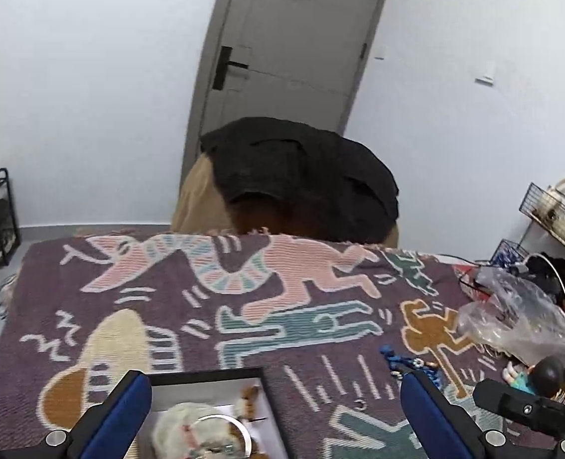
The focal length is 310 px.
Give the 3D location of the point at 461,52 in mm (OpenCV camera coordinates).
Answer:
(741, -788, 977)

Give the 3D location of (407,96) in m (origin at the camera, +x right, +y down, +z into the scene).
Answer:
(0.590, -0.663, 1.296)

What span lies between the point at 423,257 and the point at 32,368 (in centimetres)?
69.7

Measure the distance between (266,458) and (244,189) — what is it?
0.47 m

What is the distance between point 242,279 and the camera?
408 millimetres

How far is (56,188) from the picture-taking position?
1343 millimetres

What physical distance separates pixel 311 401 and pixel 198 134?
1497 mm

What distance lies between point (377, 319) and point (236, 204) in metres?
0.35

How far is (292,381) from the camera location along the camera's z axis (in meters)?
0.28

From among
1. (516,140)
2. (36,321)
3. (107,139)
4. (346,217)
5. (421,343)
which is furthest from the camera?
(107,139)

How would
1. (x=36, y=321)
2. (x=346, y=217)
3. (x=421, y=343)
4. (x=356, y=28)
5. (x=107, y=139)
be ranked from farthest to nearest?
(x=356, y=28), (x=107, y=139), (x=346, y=217), (x=421, y=343), (x=36, y=321)

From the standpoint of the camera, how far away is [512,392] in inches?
4.80

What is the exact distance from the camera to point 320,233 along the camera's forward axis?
0.70 meters

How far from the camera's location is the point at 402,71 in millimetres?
1315

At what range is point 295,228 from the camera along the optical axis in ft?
2.45

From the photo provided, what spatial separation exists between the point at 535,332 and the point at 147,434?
1.768 feet

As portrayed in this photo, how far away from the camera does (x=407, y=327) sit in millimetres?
405

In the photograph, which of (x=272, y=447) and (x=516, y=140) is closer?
(x=272, y=447)

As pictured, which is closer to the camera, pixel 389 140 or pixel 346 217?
pixel 346 217

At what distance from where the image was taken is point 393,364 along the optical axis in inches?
12.72

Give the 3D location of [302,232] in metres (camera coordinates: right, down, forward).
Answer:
(0.047, 0.006, 0.743)

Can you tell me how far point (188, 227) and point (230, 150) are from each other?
17.8cm
